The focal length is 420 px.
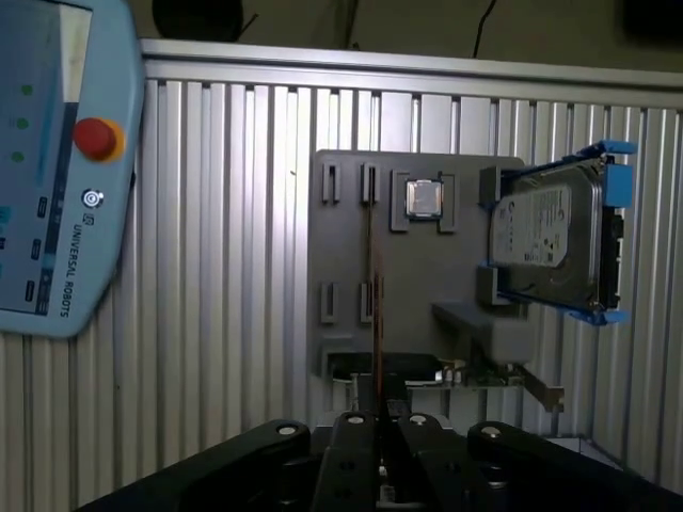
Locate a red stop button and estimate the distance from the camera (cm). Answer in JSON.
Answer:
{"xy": [97, 138], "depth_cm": 33.2}

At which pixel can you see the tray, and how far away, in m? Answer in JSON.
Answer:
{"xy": [342, 257], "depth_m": 0.400}

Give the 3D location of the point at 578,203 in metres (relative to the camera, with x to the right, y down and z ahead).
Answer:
(0.160, -0.039, 0.282)

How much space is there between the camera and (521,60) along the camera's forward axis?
1268 mm

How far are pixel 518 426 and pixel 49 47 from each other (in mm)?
555

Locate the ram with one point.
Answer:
[374, 300]

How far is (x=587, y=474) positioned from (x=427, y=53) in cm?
133.4

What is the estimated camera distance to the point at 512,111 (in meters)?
0.415

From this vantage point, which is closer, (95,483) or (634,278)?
(95,483)

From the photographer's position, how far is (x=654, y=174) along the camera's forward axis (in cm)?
43.2

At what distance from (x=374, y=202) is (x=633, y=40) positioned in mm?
1412

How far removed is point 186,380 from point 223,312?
0.074 meters

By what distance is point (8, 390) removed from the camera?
387mm

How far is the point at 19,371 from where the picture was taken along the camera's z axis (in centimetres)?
38.6

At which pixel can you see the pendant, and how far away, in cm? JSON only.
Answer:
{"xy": [53, 160], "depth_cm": 35.1}

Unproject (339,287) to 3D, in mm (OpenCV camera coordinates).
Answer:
(-2, 26, 401)

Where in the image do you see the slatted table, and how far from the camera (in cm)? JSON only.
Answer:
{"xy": [215, 213], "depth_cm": 39.3}

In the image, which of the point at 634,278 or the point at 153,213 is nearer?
the point at 153,213

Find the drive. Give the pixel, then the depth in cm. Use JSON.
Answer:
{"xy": [550, 240], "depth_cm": 31.2}

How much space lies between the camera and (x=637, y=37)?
1.298m

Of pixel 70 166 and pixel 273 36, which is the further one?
pixel 273 36

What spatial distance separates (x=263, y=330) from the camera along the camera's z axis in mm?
402

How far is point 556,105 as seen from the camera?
0.418m
